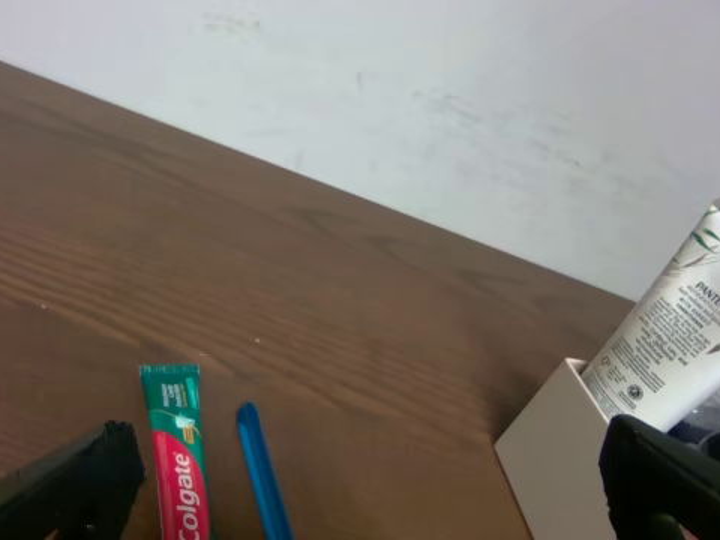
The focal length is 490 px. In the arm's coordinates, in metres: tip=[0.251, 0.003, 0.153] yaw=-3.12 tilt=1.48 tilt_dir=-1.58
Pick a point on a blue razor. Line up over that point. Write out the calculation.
Blue razor: at (261, 473)
Spot straight below the gripper: below the image
Gap right in the image ≈ 0.008 m
Gap up in the image ≈ 0.103 m
Image right, in the arm's axes = (cos(yaw), sin(yaw)) = (cos(-3.12), sin(-3.12)) = (-1.000, -0.022)
Image up, in the arm's axes = (-sin(yaw), cos(yaw)) = (0.022, -1.000)
Move = gap right · image right + gap up · image up = 0.008 · (-1.000, -0.022) + 0.103 · (0.022, -1.000) = (-0.006, -0.103) m
Target = tip + move = (0.251, 0.003) + (-0.006, -0.103) = (0.245, -0.100) m
Length of the move = √((-0.006)² + (-0.103)²) = 0.103 m
Already lined up (within 0.02 m)? 0.103 ≥ 0.02, so no
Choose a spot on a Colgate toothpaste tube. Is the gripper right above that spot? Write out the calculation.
Colgate toothpaste tube: at (177, 465)
Spot straight below the gripper: below the image
Gap right in the image ≈ -0.035 m
Gap up in the image ≈ 0.088 m
Image right, in the arm's axes = (cos(yaw), sin(yaw)) = (cos(-3.12), sin(-3.12)) = (-1.000, -0.022)
Image up, in the arm's axes = (-sin(yaw), cos(yaw)) = (0.022, -1.000)
Move = gap right · image right + gap up · image up = -0.035 · (-1.000, -0.022) + 0.088 · (0.022, -1.000) = (0.037, -0.087) m
Target = tip + move = (0.251, 0.003) + (0.037, -0.087) = (0.288, -0.084) m
Length of the move = √(0.037² + (-0.087)²) = 0.095 m
Lined up (within 0.02 m)? 0.095 ≥ 0.02, so no
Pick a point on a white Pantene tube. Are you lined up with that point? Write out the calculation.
White Pantene tube: at (701, 321)
Spot straight below the gripper: below the image
Gap right in the image ≈ 0.198 m
Gap up in the image ≈ 0.142 m
Image right, in the arm's axes = (cos(yaw), sin(yaw)) = (cos(-3.12), sin(-3.12)) = (-1.000, -0.022)
Image up, in the arm's axes = (-sin(yaw), cos(yaw)) = (0.022, -1.000)
Move = gap right · image right + gap up · image up = 0.198 · (-1.000, -0.022) + 0.142 · (0.022, -1.000) = (-0.195, -0.146) m
Target = tip + move = (0.251, 0.003) + (-0.195, -0.146) = (0.056, -0.143) m
Length of the move = √((-0.195)² + (-0.146)²) = 0.244 m
Lined up (within 0.02 m)? 0.244 ≥ 0.02, so no
